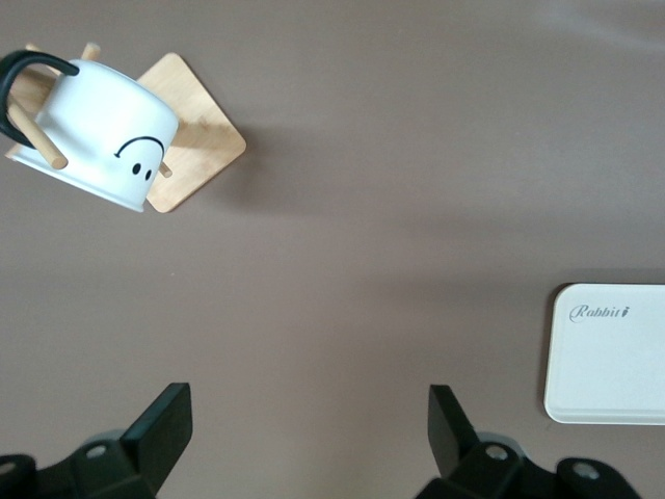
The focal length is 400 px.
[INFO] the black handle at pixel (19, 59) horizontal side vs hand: left
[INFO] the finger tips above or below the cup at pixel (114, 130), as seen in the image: below
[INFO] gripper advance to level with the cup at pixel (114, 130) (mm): 138
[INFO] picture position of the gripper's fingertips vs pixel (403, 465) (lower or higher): higher
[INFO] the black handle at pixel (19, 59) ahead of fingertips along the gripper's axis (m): 0.12
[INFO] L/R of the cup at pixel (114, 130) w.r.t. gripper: left
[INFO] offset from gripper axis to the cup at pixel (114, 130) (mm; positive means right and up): -150, 140
